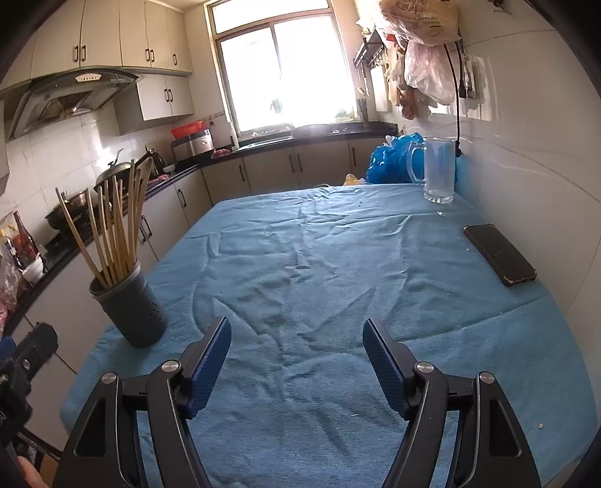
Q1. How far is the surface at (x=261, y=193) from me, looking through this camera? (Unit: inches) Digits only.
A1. 64.5

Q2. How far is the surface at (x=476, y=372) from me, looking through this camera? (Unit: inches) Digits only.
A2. 5.9

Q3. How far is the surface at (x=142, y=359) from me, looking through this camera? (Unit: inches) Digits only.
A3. 9.0

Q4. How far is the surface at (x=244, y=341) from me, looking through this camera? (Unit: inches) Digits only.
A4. 9.6

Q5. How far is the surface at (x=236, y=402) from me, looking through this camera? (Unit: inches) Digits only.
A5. 7.1

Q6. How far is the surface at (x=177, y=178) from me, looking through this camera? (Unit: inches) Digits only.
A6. 51.0

